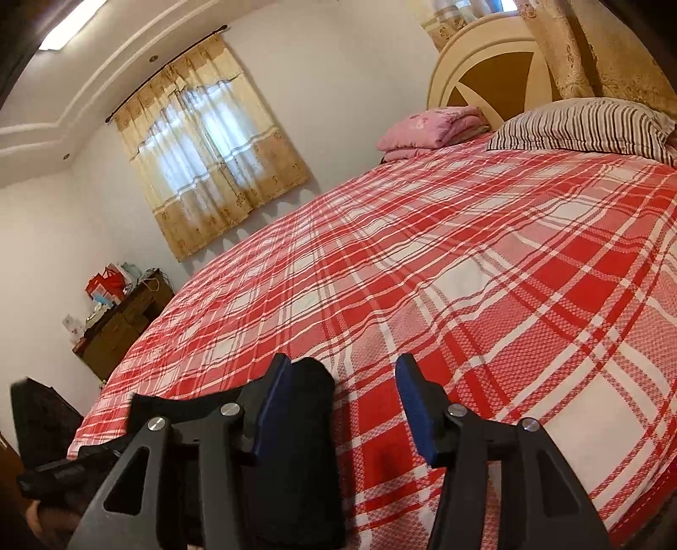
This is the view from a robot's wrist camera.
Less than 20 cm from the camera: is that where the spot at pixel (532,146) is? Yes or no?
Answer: no
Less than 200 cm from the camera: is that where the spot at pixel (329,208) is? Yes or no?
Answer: yes
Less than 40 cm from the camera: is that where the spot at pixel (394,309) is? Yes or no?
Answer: yes
